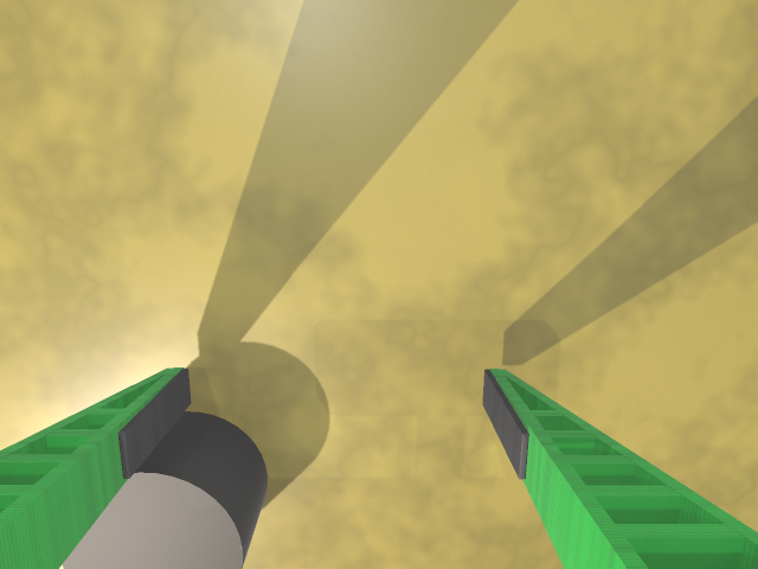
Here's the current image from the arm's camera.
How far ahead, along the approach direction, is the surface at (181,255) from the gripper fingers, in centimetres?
Around 0.9 centimetres forward.

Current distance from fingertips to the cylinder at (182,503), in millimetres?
That's about 49 millimetres.

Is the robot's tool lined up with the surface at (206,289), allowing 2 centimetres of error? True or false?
false

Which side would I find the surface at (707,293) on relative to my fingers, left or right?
My answer: right.

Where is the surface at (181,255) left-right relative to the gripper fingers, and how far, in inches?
Just about 1.8 inches left.

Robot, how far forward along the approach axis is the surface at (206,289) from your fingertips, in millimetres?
Estimated 10 millimetres.

